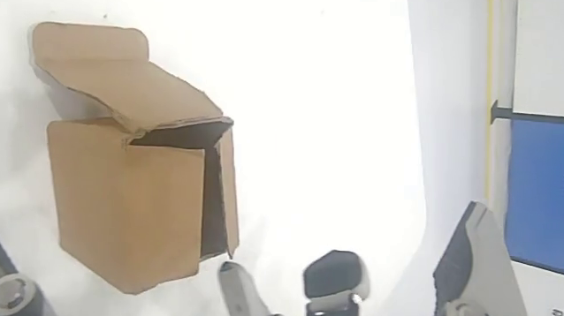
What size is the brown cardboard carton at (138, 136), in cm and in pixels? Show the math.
Actual size ~ 15.8 cm
Opposite edges: (123, 28), (160, 282)
Size in the image = sqrt((160 - 123)**2 + (282 - 28)**2) = 257 px
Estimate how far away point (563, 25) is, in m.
2.55
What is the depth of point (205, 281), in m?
0.37
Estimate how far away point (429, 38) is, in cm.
219.4
